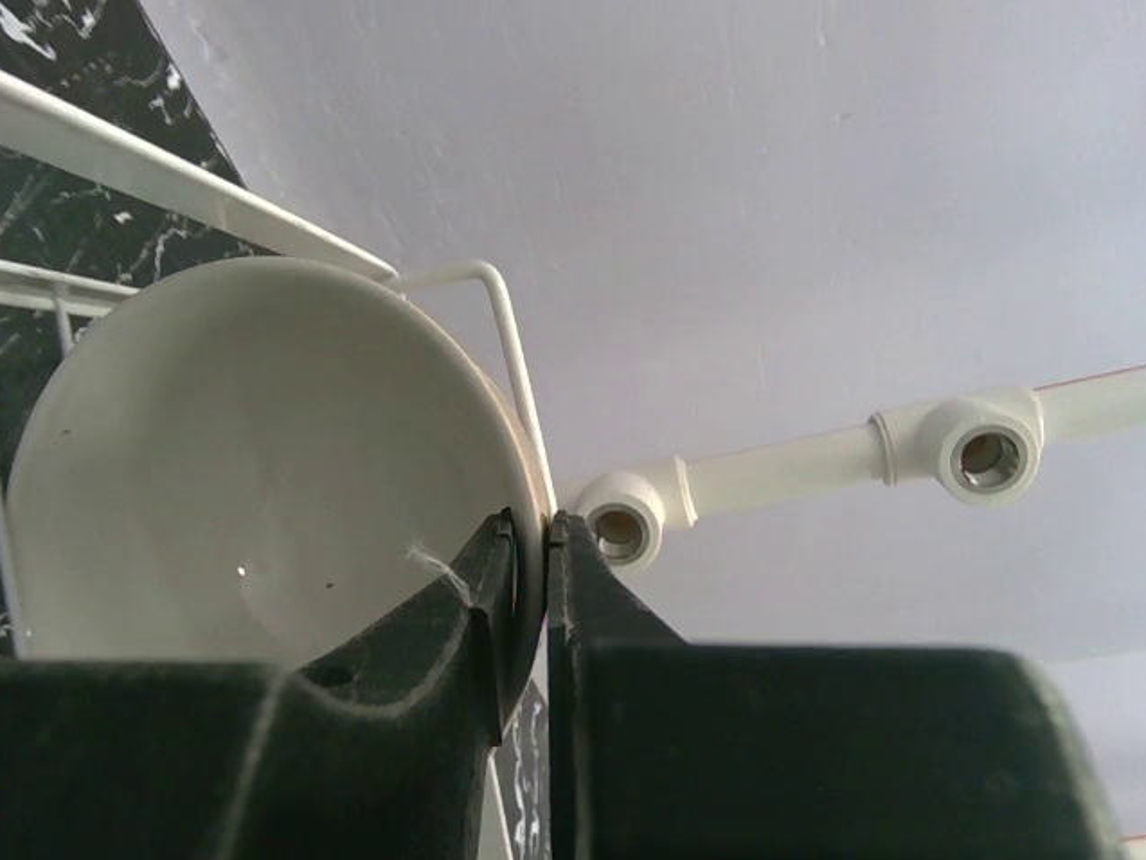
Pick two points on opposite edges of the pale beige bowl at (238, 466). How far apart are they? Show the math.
Actual size ≈ 9.7 cm
Edges: (13, 462), (533, 462)
Size in pixels = 533 - 13 = 520 px
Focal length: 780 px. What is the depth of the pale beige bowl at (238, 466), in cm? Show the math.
Depth = focal length * actual size / size in pixels = 780 * 9.7 / 520 = 14.5 cm
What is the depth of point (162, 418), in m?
0.153
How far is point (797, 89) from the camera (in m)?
0.383
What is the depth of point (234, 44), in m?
0.352
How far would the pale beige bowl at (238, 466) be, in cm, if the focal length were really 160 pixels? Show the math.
Depth = focal length * actual size / size in pixels = 160 * 9.7 / 520 = 3.0 cm
